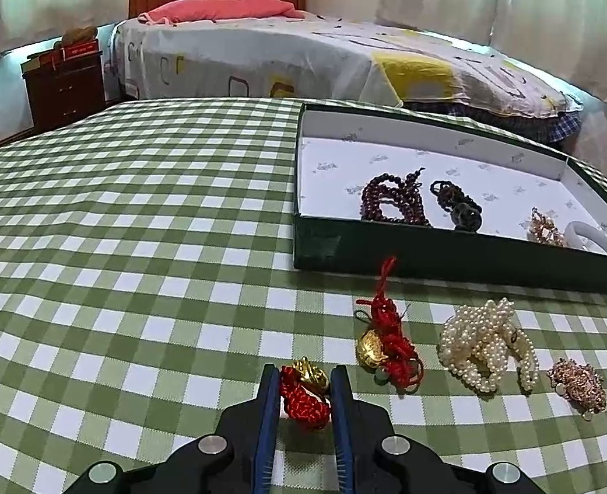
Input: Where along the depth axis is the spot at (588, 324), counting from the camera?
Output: 17.9 centimetres.
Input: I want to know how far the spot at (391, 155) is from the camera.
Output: 33.5 centimetres.
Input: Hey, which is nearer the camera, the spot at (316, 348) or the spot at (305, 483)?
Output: The spot at (305, 483).
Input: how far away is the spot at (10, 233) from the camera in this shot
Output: 21.1 centimetres.
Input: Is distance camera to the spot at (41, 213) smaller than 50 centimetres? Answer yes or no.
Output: Yes.
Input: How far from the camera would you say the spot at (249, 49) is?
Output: 74.6 centimetres.
